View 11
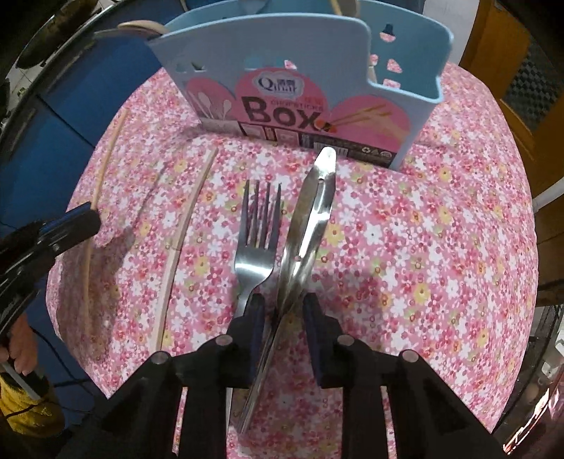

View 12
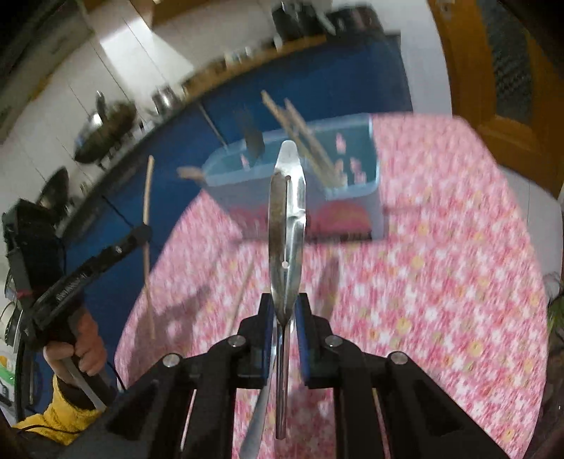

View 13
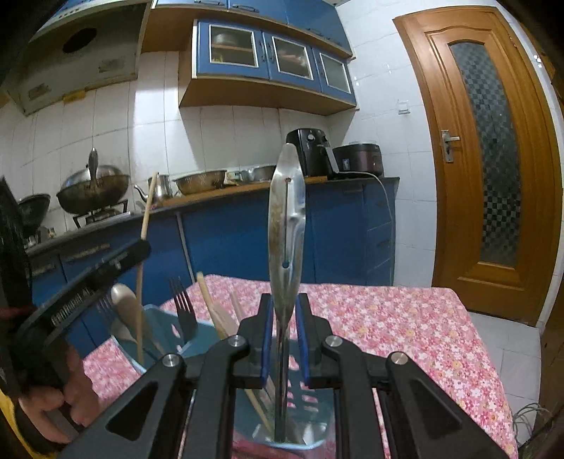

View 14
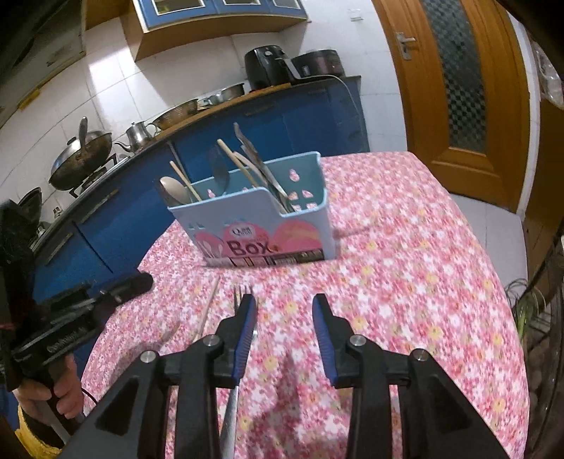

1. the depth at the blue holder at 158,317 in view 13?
approx. 18.5 cm
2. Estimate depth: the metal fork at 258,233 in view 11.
approx. 13.8 cm
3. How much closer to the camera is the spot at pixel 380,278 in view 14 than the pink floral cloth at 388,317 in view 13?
8.4 cm
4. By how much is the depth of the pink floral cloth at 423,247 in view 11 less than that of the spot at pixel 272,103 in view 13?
99.6 cm
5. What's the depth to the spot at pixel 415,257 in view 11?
approx. 12.2 cm
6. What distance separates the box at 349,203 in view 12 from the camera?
approx. 17.2 cm
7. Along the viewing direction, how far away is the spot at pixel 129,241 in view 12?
approx. 15.6 cm
